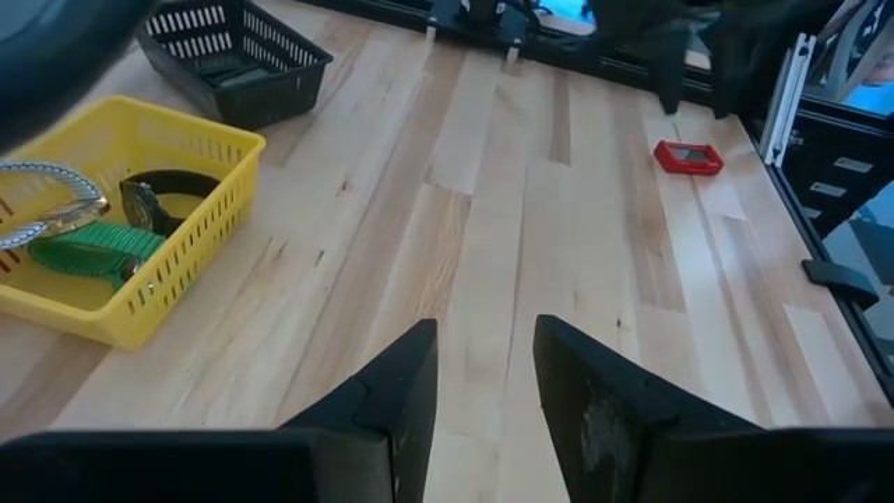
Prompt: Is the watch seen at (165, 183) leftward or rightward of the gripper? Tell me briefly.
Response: Hmm, left.

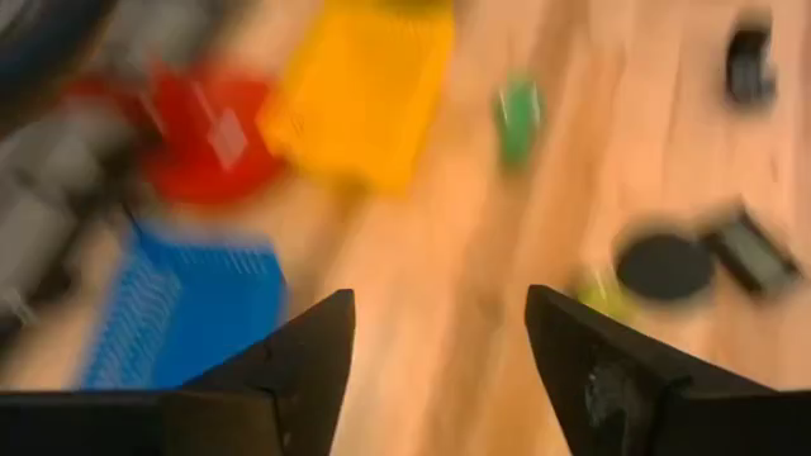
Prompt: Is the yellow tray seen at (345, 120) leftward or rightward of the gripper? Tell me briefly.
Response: Hmm, left.

